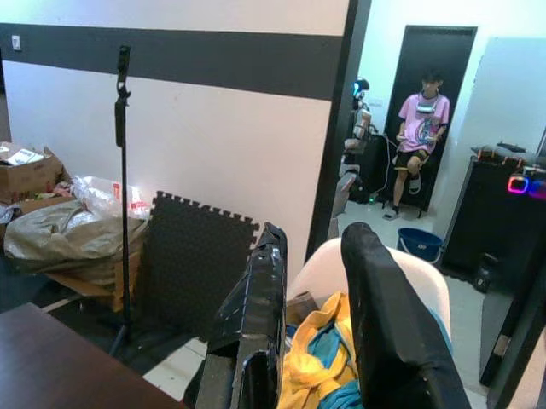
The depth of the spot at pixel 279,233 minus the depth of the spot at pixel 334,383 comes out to -40.2 cm.
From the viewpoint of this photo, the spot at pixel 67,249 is 124.2 cm away.
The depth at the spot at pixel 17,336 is 43.0 cm.
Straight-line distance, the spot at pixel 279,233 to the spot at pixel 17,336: 48.7 cm.
